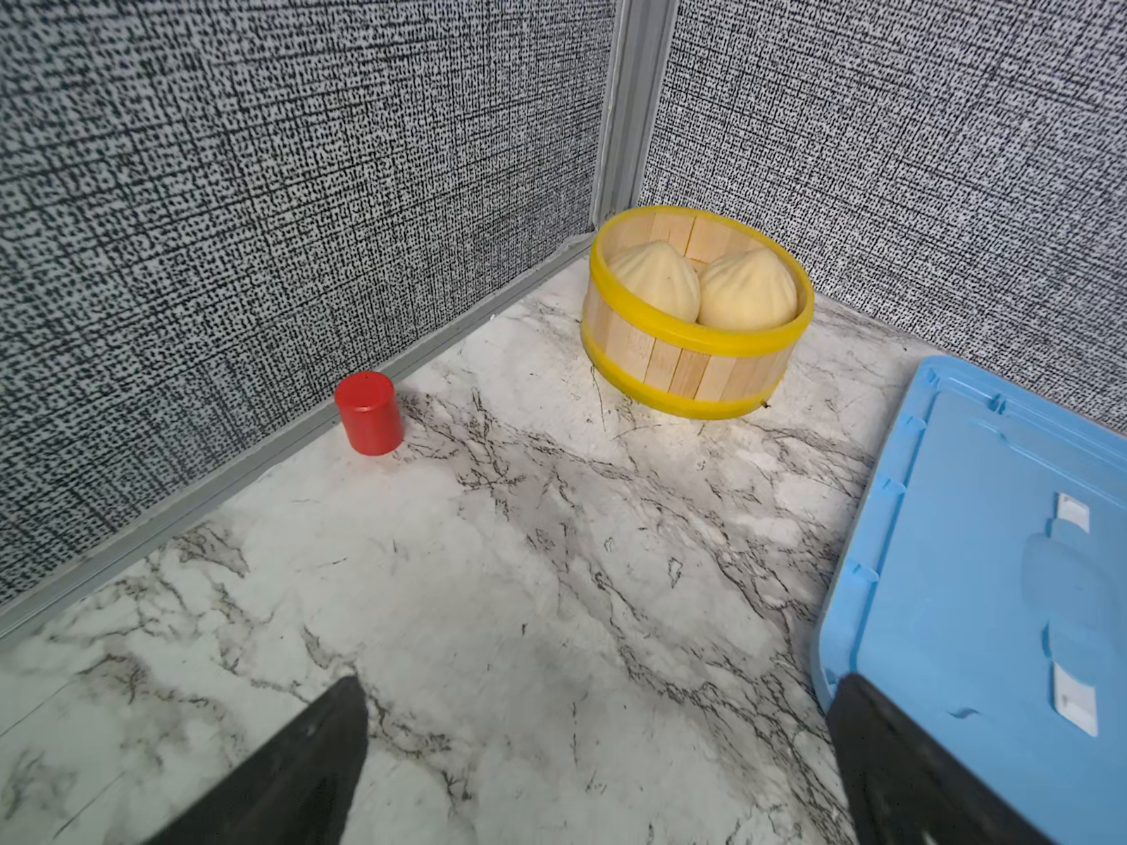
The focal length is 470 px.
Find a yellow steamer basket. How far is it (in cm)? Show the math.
Position in the image: (696, 371)
Edge pixels: (590, 280), (793, 347)
Size in the image = √((793 − 590)² + (347 − 280)²) = 214 px
Real size ≈ 13.8 cm
Distance from the camera = focal length × real size ÷ size in the image = 470 × 13.8 ÷ 214 = 30.3 cm
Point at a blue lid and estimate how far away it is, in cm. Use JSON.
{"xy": [1038, 605], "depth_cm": 26.9}
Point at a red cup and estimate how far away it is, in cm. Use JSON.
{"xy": [367, 400], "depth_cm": 25.1}
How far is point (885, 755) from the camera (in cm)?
7.5
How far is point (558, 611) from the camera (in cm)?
23.2
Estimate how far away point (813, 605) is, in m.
0.26
